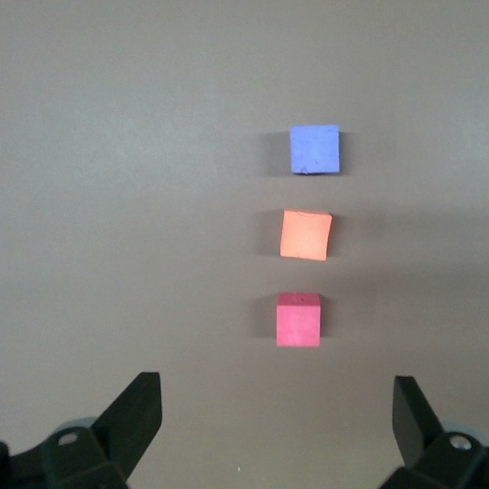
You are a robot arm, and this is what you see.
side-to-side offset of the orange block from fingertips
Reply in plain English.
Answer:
The horizontal offset in the image from the tool tip to the orange block is 13 mm right.
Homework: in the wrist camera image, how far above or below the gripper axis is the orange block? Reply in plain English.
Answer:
Relative to where the jaws point in the wrist view, the orange block is 53 mm up.
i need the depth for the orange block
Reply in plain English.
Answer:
Looking through the camera, the orange block is about 530 mm away.
